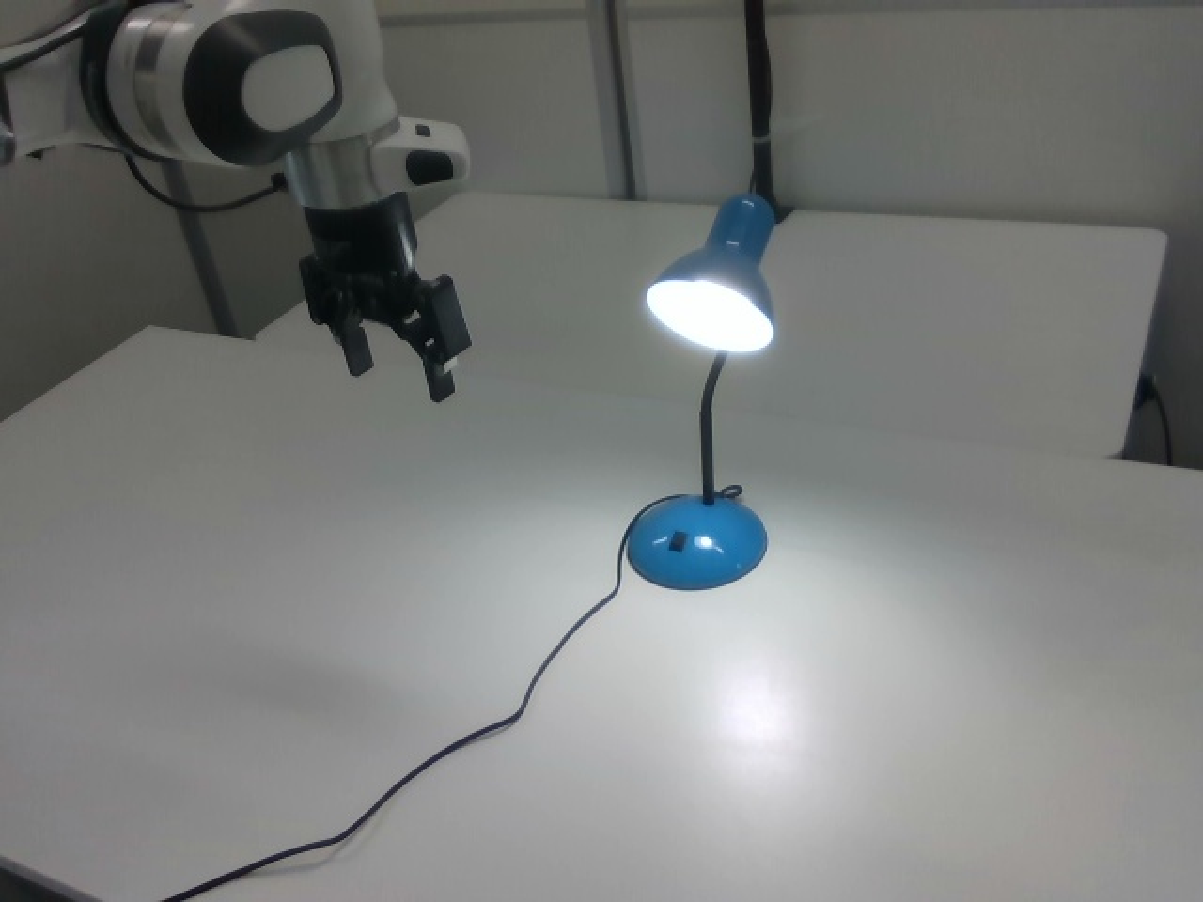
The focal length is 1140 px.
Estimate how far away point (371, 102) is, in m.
0.771
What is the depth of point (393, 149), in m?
0.784
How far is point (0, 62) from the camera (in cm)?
67.2
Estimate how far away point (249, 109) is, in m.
0.676
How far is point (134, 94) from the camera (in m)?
0.687
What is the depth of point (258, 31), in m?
0.676
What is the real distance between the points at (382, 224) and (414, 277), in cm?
5.1
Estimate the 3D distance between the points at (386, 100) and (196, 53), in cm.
15.2
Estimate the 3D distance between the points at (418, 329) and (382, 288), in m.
0.040
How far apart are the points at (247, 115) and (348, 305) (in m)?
0.219
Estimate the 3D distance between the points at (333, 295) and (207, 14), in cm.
28.8
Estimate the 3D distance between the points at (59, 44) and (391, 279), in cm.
25.8
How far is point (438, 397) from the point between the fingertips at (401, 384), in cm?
5.1
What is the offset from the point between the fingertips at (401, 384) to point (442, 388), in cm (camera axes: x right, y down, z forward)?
3.9, 0.5, -4.1
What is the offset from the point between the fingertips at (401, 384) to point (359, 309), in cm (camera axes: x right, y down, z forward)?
-2.5, -5.6, -4.0
